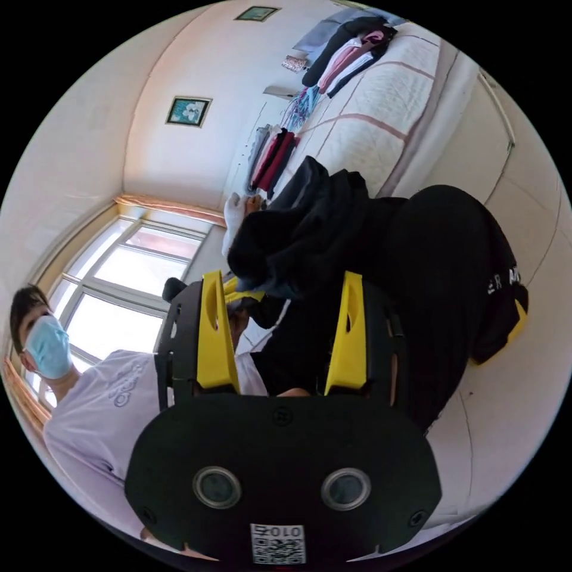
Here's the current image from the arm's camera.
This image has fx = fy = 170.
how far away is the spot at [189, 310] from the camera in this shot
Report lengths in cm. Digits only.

8.3

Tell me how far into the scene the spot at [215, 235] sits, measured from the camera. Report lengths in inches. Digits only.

79.5

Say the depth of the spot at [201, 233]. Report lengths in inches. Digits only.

86.0

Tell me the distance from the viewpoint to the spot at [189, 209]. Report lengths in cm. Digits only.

185.4

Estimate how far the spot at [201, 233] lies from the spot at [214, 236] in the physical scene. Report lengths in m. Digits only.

0.382

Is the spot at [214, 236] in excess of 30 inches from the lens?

yes

